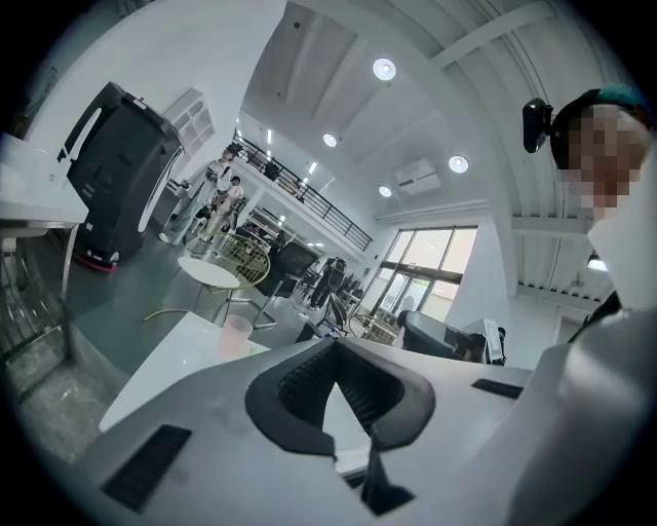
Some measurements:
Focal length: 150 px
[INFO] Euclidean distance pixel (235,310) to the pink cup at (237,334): 138 cm
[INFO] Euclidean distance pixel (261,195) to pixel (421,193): 591 cm
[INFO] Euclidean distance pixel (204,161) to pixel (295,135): 499 cm
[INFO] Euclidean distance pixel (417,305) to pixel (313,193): 567 cm
